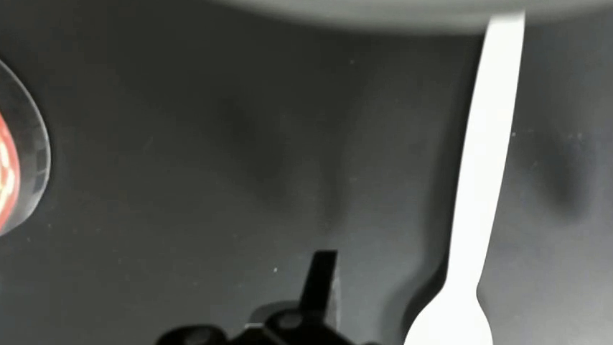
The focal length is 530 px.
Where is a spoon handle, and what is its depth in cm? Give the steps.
Location: (489, 125)
Edge pixels: (463, 148), (506, 155)
Span in the image = sqrt((506 - 463)^2 + (155 - 148)^2) = 44 px
Actual span ≈ 1.4 cm
Depth = focal length * actual span / span in the image = 530 * 1.4 / 44 = 16.9 cm
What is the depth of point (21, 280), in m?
0.18
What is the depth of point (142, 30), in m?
0.15
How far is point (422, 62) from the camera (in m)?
0.16
